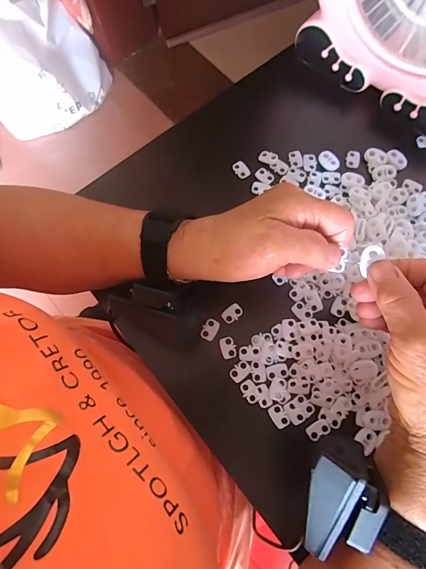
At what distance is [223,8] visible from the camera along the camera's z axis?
1425 mm

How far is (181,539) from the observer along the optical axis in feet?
0.625

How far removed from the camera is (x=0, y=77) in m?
1.072

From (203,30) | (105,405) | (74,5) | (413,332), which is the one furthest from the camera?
(203,30)

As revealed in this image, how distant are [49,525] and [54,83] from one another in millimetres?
1275

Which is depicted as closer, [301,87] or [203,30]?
[301,87]

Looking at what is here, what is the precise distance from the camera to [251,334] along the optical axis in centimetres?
30.8

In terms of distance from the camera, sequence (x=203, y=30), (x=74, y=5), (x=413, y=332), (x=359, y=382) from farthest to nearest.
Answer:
(x=203, y=30)
(x=74, y=5)
(x=359, y=382)
(x=413, y=332)

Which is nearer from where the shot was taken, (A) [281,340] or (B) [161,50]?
(A) [281,340]

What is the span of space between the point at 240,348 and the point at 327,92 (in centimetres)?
29.9

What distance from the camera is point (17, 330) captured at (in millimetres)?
214

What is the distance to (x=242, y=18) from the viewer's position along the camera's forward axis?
139.1cm

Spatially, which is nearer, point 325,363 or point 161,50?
point 325,363

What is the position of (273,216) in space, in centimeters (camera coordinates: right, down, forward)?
(3.8, -4.3, 22.1)

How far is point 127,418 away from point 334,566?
0.161 m

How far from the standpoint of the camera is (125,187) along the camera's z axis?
0.380 meters

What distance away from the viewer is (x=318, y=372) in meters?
0.294

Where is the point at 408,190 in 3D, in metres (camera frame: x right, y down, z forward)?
(0.191, -0.092, 0.339)

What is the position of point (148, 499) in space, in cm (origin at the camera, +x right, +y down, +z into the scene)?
(-3.6, 11.9, 19.3)

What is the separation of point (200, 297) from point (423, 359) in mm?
178

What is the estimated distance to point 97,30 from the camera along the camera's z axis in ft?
4.796

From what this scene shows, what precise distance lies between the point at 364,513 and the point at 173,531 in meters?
0.107

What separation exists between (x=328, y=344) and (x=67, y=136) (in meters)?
1.352
